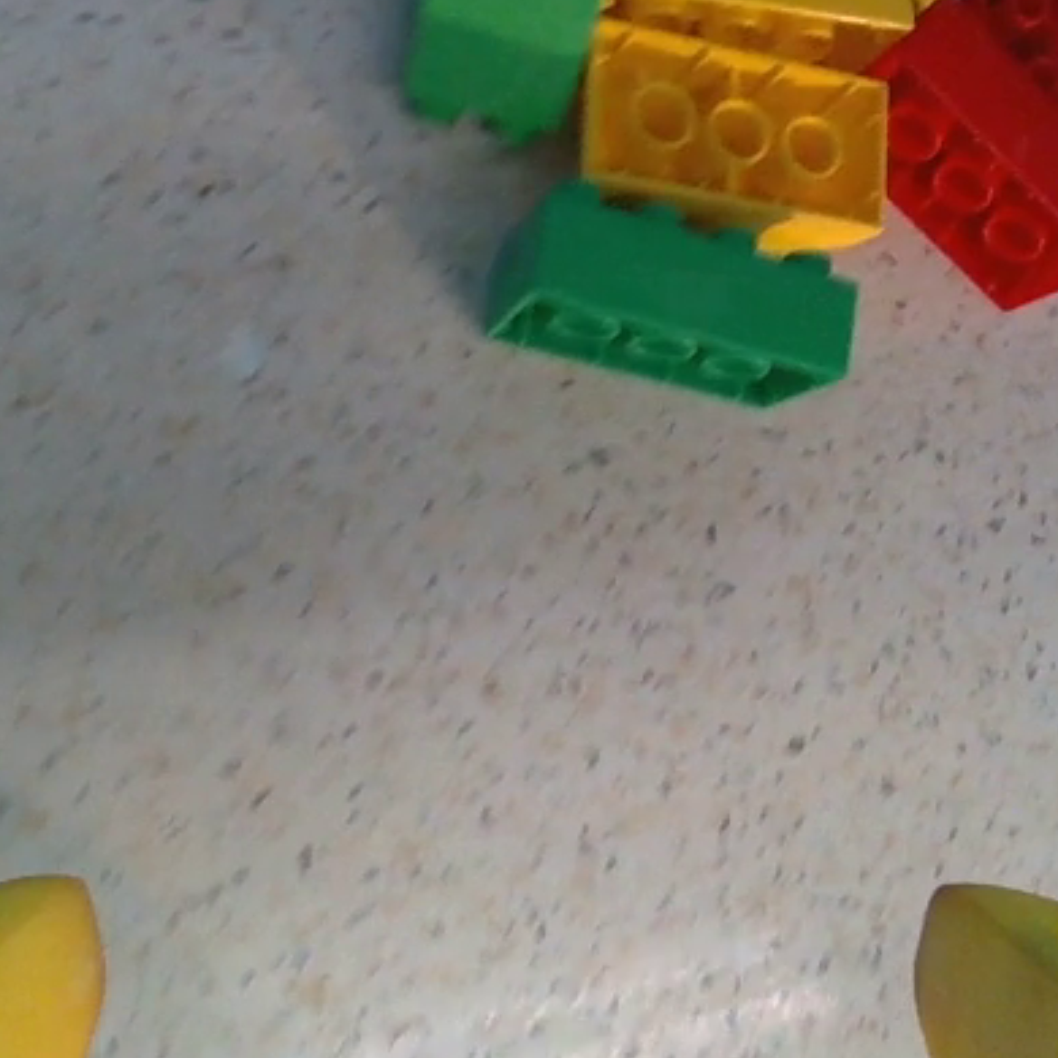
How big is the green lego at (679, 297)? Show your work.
Actual span ≈ 6.8 cm
Edges: (500, 251), (849, 342)
Span in pixels = √((849 − 500)² + (342 − 251)²) = 361 px
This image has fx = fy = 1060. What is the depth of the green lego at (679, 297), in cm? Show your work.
Depth = focal length × actual span ÷ span in pixels = 1060 × 6.8 ÷ 361 = 20.0 cm
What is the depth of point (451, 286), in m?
0.210
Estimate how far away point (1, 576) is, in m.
0.185
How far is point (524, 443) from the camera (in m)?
0.212
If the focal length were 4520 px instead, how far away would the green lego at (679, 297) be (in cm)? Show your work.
Depth = focal length × actual span ÷ span in pixels = 4520 × 6.8 ÷ 361 = 85.1 cm
